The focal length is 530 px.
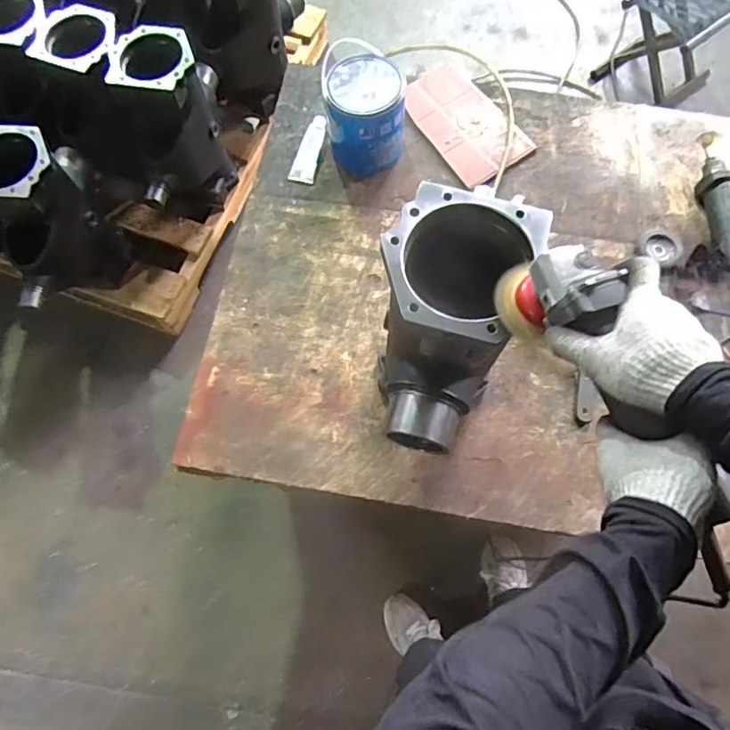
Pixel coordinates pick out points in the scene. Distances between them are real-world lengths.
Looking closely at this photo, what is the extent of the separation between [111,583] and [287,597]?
42.9 centimetres

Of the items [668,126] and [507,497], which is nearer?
[507,497]

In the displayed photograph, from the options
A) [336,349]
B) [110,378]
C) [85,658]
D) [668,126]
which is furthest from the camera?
[110,378]

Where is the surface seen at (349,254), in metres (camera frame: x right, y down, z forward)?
(-0.030, -0.213, 1.027)

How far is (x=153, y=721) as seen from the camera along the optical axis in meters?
1.234

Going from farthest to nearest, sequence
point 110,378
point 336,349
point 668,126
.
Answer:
point 110,378 > point 668,126 > point 336,349

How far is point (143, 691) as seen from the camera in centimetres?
124.1

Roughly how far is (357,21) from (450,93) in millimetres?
981

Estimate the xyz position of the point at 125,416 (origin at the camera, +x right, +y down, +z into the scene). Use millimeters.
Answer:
(-654, 140, 1456)

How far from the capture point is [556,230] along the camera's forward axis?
106.1cm

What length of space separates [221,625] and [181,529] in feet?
0.797

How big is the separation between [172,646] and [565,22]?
7.388 ft

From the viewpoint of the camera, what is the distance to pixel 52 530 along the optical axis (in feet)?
4.332

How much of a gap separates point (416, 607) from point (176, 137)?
118.2cm

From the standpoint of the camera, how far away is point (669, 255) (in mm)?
1016

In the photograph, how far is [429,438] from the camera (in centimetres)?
68.6

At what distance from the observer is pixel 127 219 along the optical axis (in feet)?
4.832

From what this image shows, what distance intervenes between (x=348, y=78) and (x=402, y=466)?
70.3 cm

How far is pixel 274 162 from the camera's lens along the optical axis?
1.087 m

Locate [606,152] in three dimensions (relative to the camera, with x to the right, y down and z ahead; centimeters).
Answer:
(49.9, -43.8, 110.2)

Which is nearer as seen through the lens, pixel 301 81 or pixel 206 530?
pixel 301 81

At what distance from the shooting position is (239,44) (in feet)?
4.400

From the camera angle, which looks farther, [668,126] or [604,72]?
[604,72]
